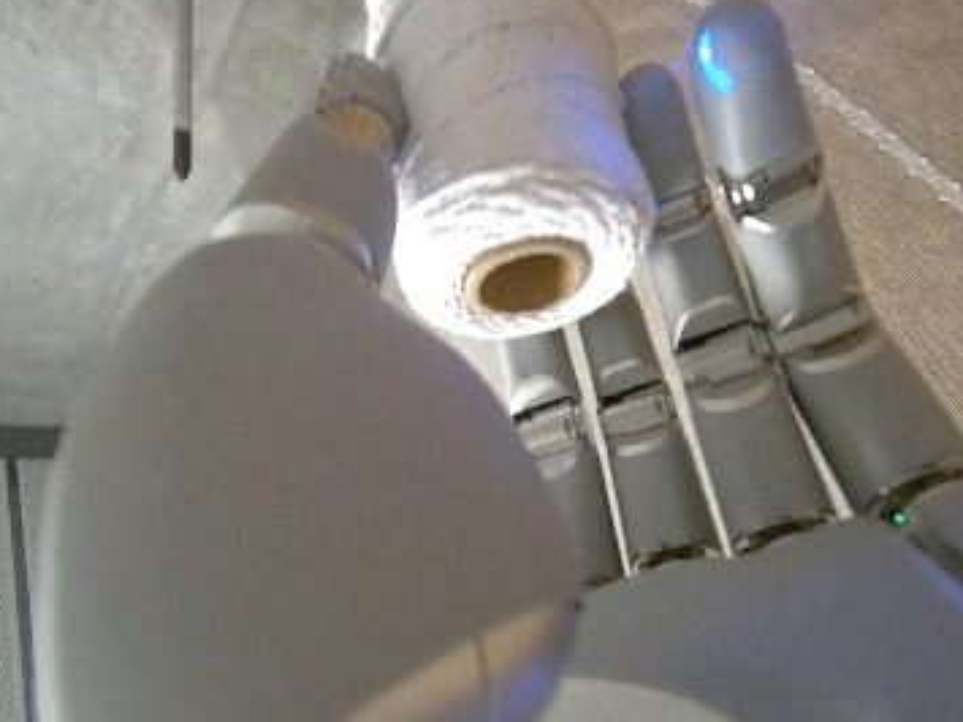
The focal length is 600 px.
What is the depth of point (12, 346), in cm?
107.6
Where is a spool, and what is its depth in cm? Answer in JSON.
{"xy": [503, 169], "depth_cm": 10.0}
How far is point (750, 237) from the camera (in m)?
0.108
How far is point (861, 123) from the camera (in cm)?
47.1
